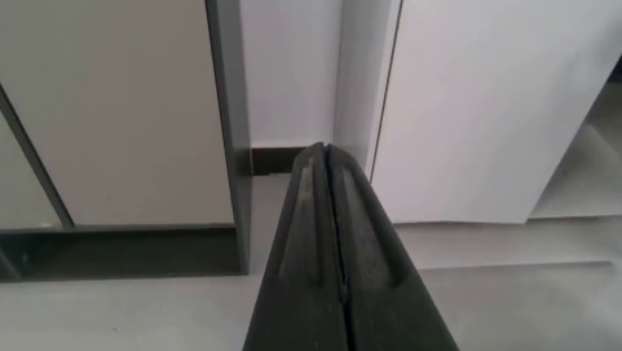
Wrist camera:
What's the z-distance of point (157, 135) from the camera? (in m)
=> 0.493
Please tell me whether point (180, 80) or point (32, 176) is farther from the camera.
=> point (32, 176)
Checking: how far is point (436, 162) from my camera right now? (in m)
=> 0.557
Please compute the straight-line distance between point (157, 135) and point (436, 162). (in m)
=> 0.351
